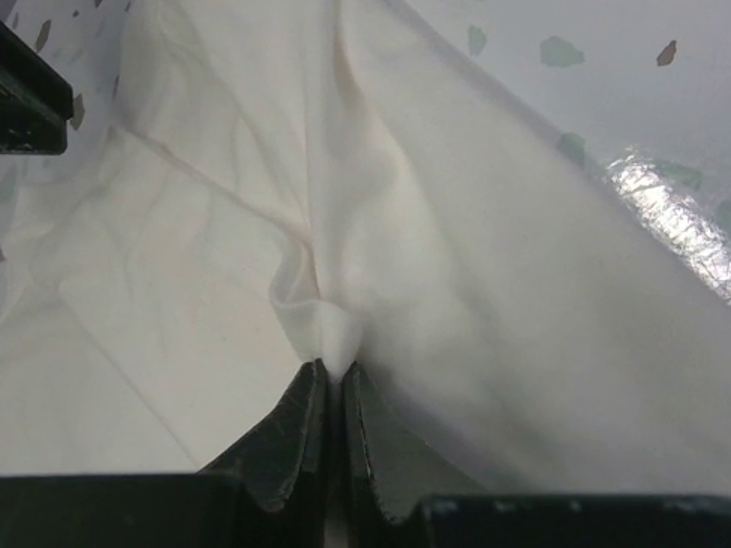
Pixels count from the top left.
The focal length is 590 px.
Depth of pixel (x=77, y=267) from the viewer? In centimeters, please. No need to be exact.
approximately 23 cm
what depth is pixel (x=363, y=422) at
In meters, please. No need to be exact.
approximately 0.10 m
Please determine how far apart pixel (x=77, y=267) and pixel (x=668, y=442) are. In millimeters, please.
approximately 212 mm
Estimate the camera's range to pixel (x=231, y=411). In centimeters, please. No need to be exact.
approximately 17 cm
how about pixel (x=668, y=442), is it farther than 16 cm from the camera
nope
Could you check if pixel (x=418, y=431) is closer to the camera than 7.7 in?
yep
